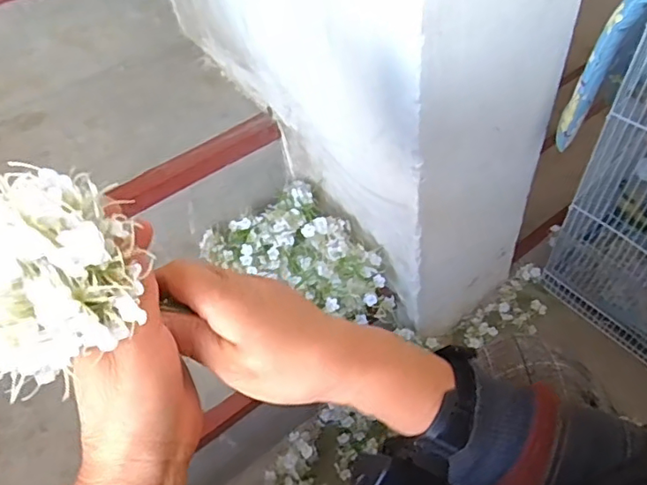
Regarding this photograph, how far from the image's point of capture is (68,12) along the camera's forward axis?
0.855 meters

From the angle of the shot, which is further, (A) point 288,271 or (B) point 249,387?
(A) point 288,271

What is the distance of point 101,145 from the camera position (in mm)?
825

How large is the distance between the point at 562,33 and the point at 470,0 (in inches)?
7.23

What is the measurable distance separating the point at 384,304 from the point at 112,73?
1.837 feet

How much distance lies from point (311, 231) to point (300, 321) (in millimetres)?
472

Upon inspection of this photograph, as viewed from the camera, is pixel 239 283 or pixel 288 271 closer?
pixel 239 283

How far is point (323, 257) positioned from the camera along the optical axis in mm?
777

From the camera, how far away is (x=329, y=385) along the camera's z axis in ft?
0.964

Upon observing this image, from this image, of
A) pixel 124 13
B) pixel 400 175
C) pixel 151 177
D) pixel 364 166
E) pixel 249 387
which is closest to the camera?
pixel 249 387

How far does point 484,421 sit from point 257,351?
5.28 inches

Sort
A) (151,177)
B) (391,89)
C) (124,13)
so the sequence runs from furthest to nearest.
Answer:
(124,13) → (151,177) → (391,89)

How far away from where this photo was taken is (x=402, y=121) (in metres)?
0.529

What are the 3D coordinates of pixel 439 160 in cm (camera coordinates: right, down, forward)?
(12.8, -8.8, 58.7)

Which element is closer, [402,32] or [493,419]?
[493,419]

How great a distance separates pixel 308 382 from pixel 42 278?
0.429 ft

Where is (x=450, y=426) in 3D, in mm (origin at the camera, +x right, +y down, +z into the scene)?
(74, 107, 301)

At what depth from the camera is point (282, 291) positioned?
1.042 feet

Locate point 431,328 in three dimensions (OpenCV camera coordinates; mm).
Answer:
(186, 147, 901)

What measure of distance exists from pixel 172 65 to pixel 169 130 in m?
0.151

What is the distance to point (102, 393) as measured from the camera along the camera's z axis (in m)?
0.275

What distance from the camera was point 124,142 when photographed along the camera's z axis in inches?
32.64

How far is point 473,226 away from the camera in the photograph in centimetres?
75.0
